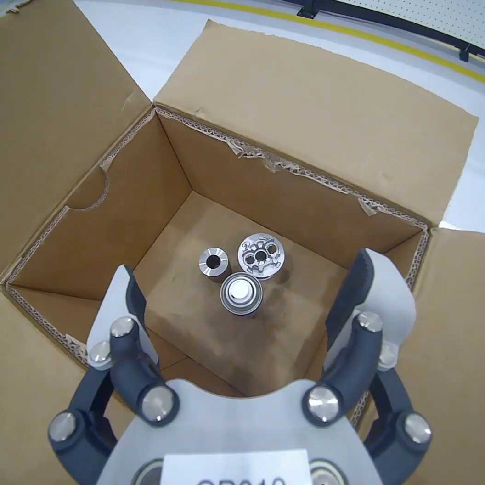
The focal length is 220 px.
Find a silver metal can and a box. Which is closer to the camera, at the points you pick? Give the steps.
Silver metal can: pixel (242, 293), depth ≈ 25.6 cm
Box: pixel (311, 147), depth ≈ 20.1 cm
Comparison: 20.1 < 25.6
Closer to the camera: box
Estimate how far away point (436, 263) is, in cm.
16.4
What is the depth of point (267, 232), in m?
0.349
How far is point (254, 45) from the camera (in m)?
0.230
